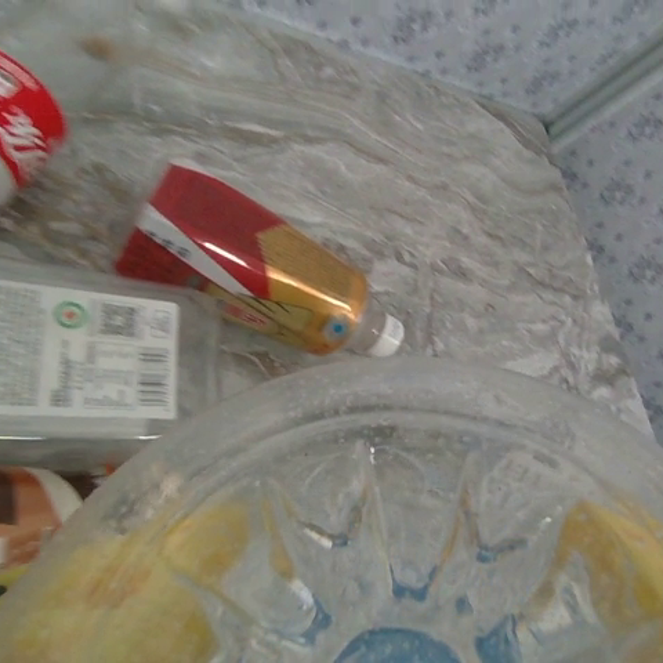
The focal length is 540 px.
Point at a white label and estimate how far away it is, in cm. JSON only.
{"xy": [49, 351], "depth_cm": 23.6}
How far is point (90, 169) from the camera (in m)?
0.326
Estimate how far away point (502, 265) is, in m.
0.562
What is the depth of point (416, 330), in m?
0.453
